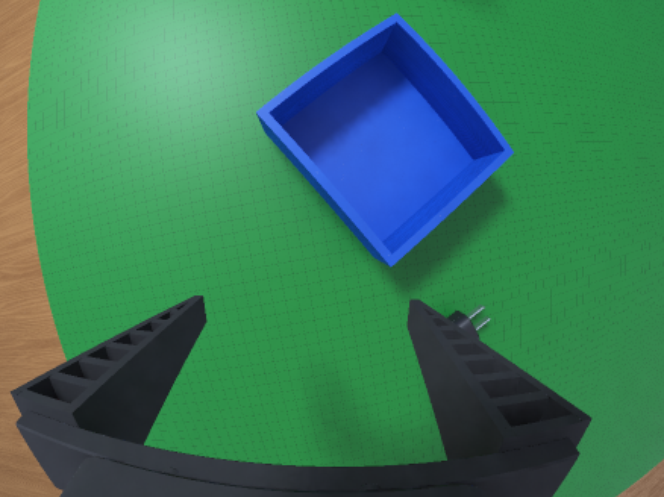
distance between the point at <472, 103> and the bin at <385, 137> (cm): 7.2
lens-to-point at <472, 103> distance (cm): 20.5
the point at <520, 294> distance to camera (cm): 27.5
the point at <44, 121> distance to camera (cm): 22.3
